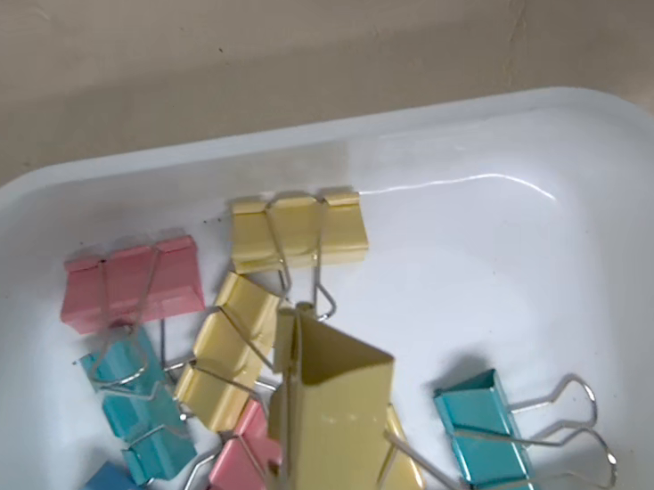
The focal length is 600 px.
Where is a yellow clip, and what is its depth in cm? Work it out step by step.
Position in the image: (224, 370)
Endpoints: (197, 417), (262, 288)
Size in the image = √((262 − 197)² + (417 − 288)²) = 144 px
True size ≈ 5.0 cm
Depth = focal length × true size / size in the image = 600 × 5.0 / 144 = 20.8 cm
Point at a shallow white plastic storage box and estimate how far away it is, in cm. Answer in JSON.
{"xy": [550, 262], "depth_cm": 23.4}
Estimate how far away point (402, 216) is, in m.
0.235
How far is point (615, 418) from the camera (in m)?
0.230
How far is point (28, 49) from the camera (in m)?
0.237
